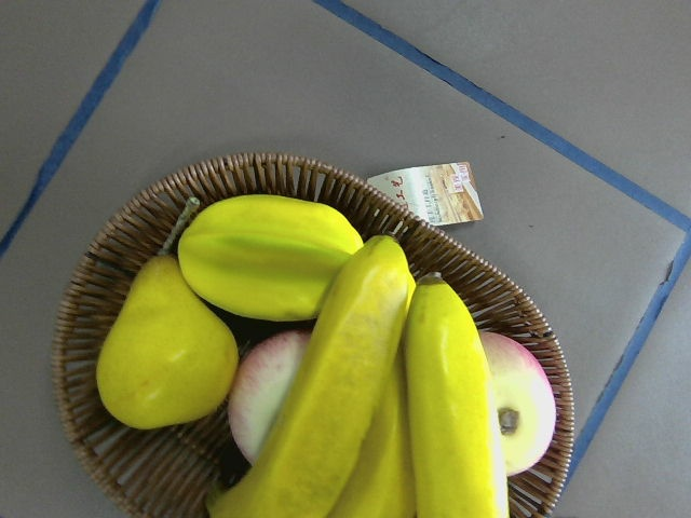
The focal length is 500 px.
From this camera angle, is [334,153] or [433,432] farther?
[334,153]

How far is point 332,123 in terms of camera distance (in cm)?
33.8

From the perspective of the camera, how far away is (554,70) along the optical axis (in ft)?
1.164

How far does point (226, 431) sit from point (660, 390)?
0.308 meters

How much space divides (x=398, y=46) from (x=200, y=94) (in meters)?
0.139

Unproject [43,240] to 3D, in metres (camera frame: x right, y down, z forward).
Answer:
(-0.194, -0.011, 0.320)

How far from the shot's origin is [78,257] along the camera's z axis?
32.2 cm

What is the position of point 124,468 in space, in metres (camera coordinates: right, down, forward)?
(-0.122, 0.117, 0.275)

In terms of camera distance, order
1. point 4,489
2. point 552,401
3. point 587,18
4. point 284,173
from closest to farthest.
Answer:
point 552,401
point 284,173
point 4,489
point 587,18

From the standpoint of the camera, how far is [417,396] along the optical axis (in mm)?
204

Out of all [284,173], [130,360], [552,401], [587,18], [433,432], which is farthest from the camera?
[587,18]

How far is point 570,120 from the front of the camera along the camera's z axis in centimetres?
35.6

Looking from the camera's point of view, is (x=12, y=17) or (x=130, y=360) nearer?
(x=130, y=360)

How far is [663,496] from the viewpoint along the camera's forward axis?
1.186ft

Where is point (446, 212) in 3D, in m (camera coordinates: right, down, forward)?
(0.068, -0.030, 0.336)

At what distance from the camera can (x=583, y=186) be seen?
1.169 feet

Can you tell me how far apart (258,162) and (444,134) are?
0.135 metres

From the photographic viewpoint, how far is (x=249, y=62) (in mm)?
334

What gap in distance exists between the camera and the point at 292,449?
0.203 meters

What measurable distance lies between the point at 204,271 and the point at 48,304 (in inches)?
5.19

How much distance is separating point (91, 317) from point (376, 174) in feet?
0.648

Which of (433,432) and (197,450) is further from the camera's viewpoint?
(197,450)

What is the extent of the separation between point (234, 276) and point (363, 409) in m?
0.102
